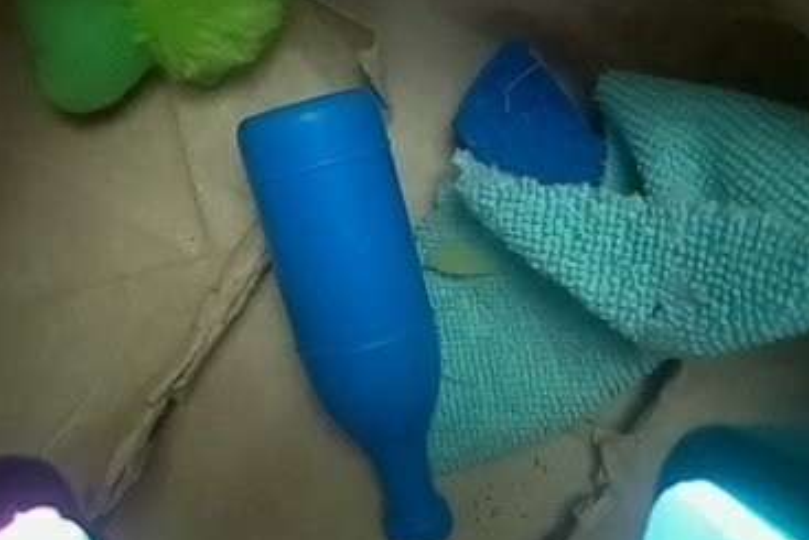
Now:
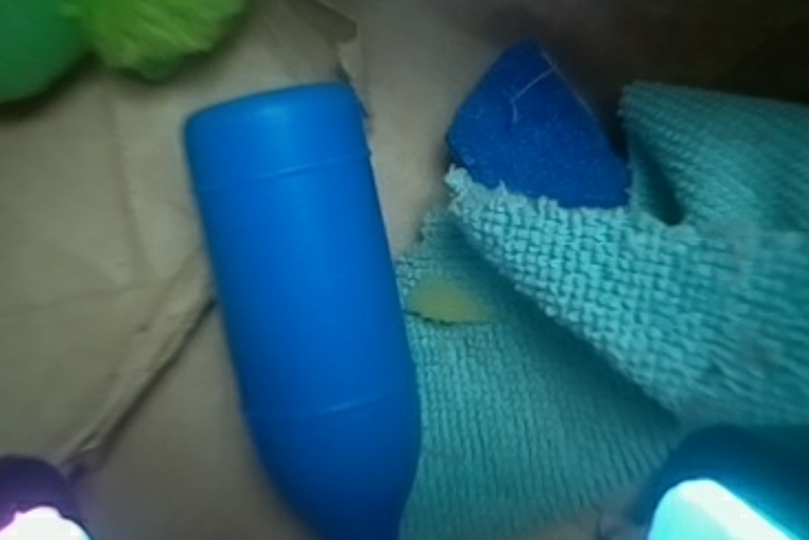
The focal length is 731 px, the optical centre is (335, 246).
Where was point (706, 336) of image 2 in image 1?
[652, 281]
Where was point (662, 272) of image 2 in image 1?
[618, 233]
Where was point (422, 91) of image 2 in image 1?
[433, 82]
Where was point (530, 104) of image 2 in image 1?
[523, 90]
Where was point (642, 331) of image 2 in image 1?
[605, 279]
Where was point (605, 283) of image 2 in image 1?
[575, 242]
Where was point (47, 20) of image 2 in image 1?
[123, 47]
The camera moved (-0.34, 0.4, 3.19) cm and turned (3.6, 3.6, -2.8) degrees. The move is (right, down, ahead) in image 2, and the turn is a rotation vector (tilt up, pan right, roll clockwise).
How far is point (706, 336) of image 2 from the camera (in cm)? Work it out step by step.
In image 1: (652, 281)
Lens distortion: small
Without the rotation = (652, 281) rotated by (-3.6, -3.6, 2.8) degrees = (597, 340)
Disparity in x = 597 - 706 = -109 px
Pixels from centre = 597 - 335 = 262 px
Depth = (focal length · move right - pixels from centre · move ahead) / disparity = (731 · (-0.34) - 262 · 3.19) / (-109) = (-248.54 - 835.78) / (-109) = -1084.32 / (-109) = 9.9 cm
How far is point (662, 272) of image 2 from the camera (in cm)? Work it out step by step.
In image 1: (618, 233)
Lens distortion: small
Without the rotation = (618, 233) rotated by (-3.6, -3.6, 2.8) degrees = (566, 291)
Disparity in x = 566 - 662 = -96 px
Pixels from centre = 566 - 335 = 231 px
Depth = (focal length · move right - pixels from centre · move ahead) / disparity = (731 · (-0.34) - 231 · 3.19) / (-96) = (-248.54 - 736.89) / (-96) = -985.43 / (-96) = 10.3 cm
